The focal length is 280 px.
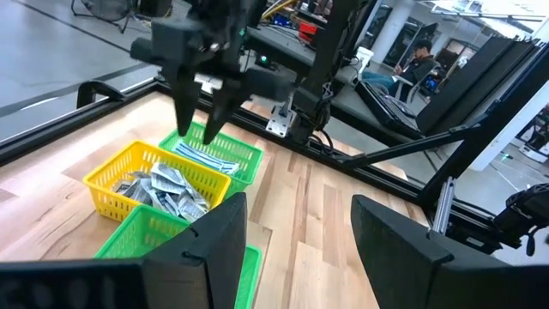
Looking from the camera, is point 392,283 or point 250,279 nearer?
point 392,283

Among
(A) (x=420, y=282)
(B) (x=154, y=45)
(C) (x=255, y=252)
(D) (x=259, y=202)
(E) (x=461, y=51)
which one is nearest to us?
(A) (x=420, y=282)

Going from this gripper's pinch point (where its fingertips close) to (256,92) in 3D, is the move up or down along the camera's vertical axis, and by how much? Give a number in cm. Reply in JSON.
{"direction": "up", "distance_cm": 8.7}

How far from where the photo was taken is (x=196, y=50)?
253mm

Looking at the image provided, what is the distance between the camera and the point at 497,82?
308.2 centimetres

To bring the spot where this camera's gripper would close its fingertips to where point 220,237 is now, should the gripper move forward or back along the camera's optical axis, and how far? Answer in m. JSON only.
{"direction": "back", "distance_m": 0.039}

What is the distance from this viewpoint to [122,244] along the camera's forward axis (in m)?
0.290

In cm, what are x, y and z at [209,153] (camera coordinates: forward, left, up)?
(51.9, 12.5, 0.7)

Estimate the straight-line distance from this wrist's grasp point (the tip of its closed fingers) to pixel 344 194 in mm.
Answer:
528

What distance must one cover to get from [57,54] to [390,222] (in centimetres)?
307.2

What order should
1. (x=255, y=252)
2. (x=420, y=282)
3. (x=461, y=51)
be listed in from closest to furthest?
1. (x=420, y=282)
2. (x=255, y=252)
3. (x=461, y=51)

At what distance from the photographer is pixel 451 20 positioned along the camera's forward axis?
3818mm

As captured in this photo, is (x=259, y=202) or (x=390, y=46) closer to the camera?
(x=259, y=202)

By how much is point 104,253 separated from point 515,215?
2.919 feet

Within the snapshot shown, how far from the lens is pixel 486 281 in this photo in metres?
0.047

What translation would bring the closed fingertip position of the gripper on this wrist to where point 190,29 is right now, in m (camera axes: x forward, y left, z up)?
(0.136, 0.087, 0.132)

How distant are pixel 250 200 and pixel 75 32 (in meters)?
3.359

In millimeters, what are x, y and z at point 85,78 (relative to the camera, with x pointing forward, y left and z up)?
(2213, 1542, 632)

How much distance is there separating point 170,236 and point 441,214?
59.7 cm

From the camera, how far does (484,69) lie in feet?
10.409

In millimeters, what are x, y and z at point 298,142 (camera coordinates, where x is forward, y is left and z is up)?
(684, -54, 35)

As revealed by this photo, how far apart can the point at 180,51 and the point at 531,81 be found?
65.2 centimetres

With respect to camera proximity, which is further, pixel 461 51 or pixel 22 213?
pixel 461 51

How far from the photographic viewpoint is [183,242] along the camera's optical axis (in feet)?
0.220

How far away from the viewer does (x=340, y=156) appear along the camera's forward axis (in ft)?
2.286

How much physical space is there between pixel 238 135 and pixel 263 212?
241mm

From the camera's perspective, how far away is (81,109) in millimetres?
478
